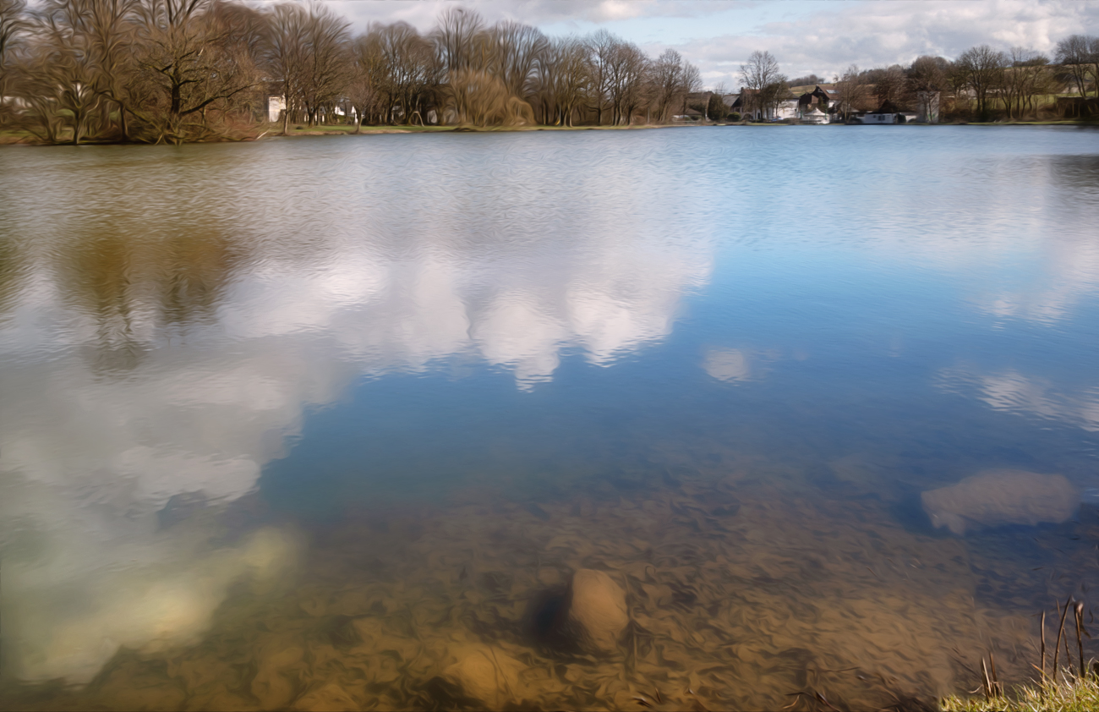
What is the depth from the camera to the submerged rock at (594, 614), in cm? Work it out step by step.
Opposite edges: (598, 570), (598, 650)
Real size across the view ≈ 34.6 cm
Apparent size = 650 - 570 = 80 px
Focal length ≈ 730 px
Distance from the camera = focal length · real size / apparent size = 730 · 34.6 / 80 = 315.7 cm
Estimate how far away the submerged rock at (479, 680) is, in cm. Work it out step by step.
Opposite edges: (449, 666), (520, 704)
Real size across the view ≈ 32.2 cm
Apparent size = √((520 - 449)² + (704 - 666)²) = 81 px
Distance from the camera = focal length · real size / apparent size = 730 · 32.2 / 81 = 290.2 cm
